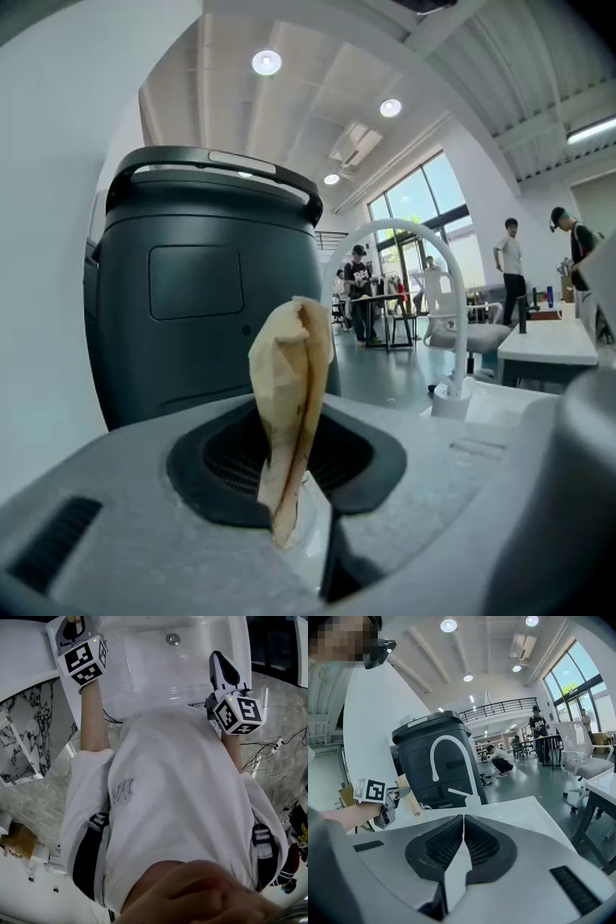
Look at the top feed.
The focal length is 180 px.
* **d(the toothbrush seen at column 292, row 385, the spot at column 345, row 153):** 5.76 m.
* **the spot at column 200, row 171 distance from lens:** 0.27 m.
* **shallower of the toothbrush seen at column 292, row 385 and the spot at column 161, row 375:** The toothbrush seen at column 292, row 385.
